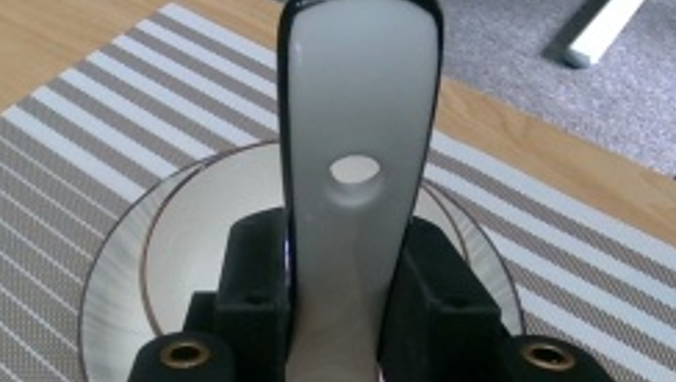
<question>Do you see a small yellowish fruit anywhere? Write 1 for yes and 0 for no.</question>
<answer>0</answer>
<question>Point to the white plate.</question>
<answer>(126, 283)</answer>
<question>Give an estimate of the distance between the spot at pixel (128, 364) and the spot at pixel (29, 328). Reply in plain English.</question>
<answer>Straight-line distance, the spot at pixel (128, 364) to the spot at pixel (29, 328): 6.3 cm.</answer>
